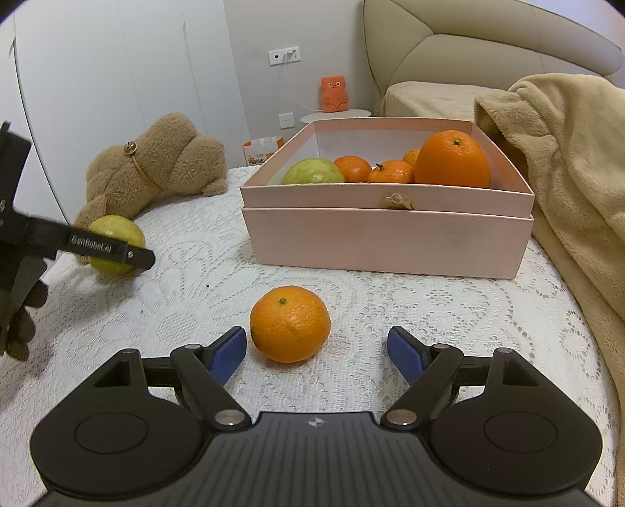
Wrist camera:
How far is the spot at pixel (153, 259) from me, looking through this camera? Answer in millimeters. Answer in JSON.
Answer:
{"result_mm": 247}
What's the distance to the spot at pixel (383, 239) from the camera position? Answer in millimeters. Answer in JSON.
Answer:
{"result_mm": 185}
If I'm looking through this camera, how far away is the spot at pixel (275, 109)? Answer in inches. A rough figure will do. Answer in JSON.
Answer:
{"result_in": 59}
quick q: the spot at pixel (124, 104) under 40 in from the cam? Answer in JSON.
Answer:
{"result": true}
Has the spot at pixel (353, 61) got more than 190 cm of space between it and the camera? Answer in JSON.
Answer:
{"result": false}
